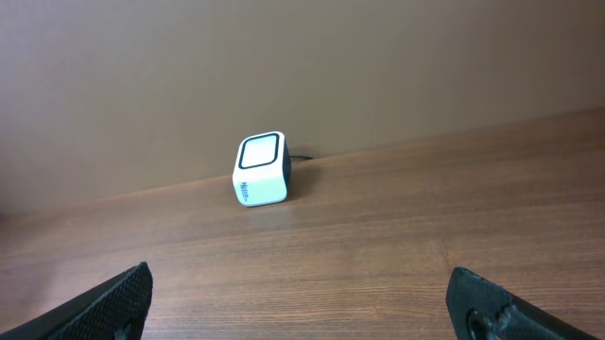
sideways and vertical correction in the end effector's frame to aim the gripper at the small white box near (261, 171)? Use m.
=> left 0.066 and down 0.142
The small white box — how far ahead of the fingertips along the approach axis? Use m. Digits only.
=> 0.384
